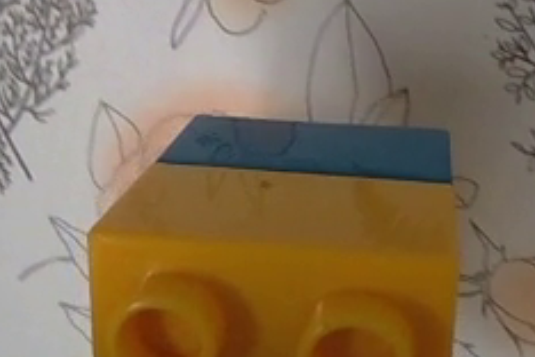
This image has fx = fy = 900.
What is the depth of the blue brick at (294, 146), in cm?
10.8
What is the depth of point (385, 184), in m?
0.09
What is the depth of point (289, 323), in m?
0.08
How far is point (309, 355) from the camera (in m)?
0.08
